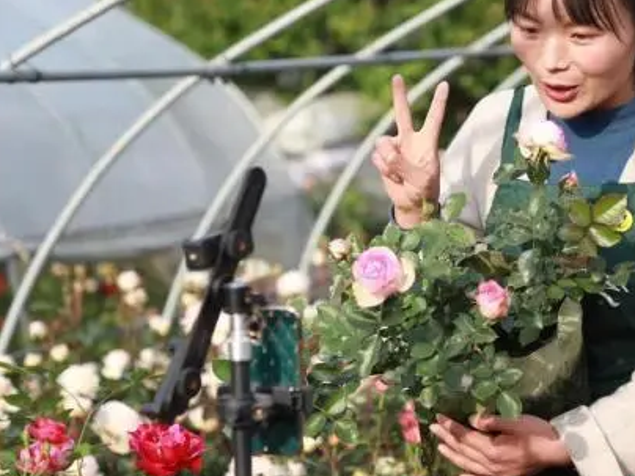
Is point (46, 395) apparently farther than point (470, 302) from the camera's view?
Yes

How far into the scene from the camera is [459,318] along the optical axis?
3905 mm

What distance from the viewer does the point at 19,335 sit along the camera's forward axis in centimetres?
984

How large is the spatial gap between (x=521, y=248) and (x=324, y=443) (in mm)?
2376

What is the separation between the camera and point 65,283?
9513 millimetres

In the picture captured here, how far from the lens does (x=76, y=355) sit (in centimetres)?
853

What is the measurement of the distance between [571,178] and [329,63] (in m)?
4.73

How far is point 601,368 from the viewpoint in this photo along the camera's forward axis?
4247mm

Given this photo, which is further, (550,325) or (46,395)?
(46,395)

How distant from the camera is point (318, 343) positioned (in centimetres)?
444

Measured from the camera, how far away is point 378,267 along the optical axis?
378 centimetres

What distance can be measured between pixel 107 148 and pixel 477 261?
7105mm

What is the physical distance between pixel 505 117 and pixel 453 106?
47.1ft

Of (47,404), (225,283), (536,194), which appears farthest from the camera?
(47,404)

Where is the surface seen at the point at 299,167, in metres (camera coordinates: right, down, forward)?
(-0.09, -0.34, 19.53)

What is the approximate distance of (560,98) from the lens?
4187 millimetres

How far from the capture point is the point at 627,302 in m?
4.19

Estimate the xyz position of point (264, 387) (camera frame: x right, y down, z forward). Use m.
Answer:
(-0.04, 0.12, 3.35)

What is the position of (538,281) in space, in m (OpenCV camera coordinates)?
(0.22, 0.04, 3.94)

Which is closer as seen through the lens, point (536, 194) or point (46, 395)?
point (536, 194)

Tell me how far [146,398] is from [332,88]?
44.6ft

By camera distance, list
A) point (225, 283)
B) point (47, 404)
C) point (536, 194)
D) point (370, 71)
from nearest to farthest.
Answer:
point (225, 283) → point (536, 194) → point (47, 404) → point (370, 71)

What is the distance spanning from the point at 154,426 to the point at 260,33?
4250mm
